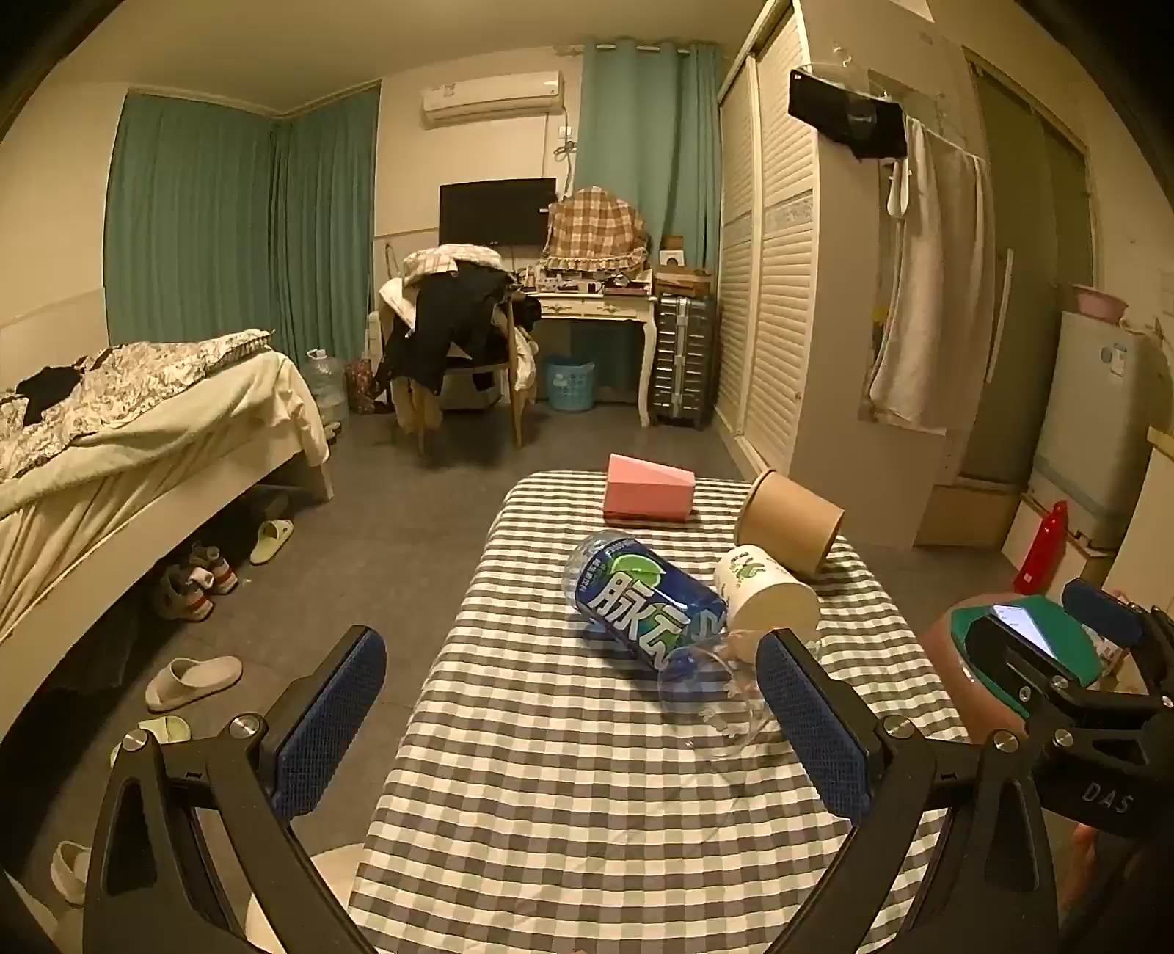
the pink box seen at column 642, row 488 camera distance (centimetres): 46.4
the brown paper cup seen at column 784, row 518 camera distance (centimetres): 37.1
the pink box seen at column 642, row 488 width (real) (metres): 0.057
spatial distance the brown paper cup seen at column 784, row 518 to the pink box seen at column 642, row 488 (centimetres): 15.2
